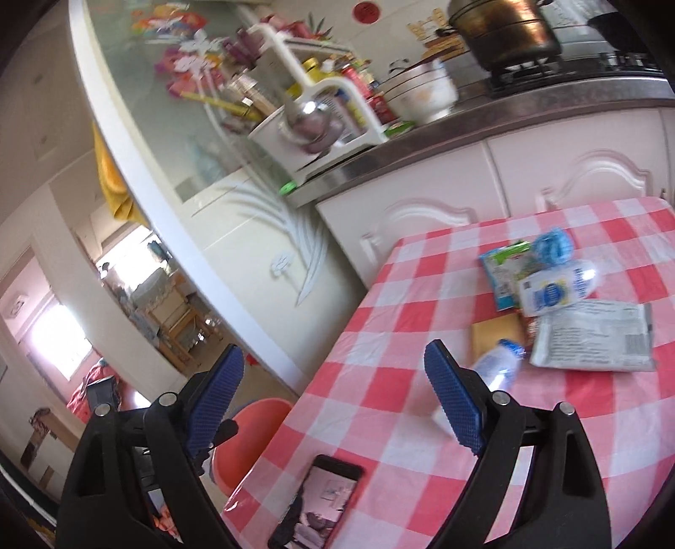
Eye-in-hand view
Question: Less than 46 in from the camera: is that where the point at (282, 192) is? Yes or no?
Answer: yes

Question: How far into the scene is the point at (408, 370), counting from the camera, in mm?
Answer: around 278 mm

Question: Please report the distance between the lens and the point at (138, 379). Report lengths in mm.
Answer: around 1655 mm

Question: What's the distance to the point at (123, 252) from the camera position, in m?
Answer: around 3.897 m

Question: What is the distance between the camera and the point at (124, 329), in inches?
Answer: around 64.2 in

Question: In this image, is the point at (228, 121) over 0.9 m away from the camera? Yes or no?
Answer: no

